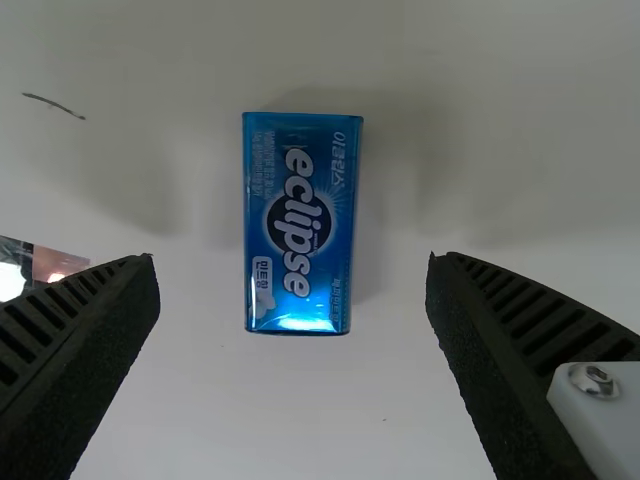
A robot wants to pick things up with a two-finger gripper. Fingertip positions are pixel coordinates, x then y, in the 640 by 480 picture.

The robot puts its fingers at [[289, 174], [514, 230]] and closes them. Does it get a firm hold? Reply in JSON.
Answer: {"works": false, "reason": "finger_hits_object"}

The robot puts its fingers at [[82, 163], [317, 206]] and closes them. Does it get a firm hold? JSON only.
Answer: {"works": false, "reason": "finger_hits_object"}

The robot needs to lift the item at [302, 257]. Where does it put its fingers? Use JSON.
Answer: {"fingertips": [[222, 218], [382, 225]]}

